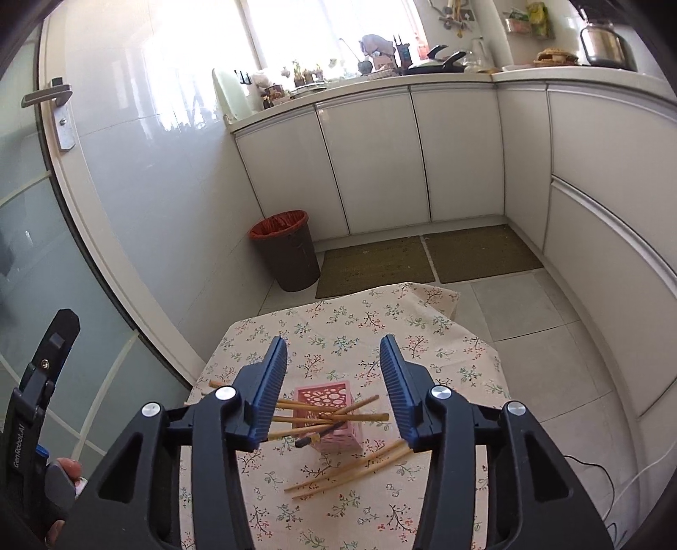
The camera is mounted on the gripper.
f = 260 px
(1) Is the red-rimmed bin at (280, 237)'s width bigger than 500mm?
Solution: Nope
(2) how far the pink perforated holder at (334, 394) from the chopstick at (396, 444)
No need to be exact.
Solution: 126mm
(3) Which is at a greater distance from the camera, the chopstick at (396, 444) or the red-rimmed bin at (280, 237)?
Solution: The red-rimmed bin
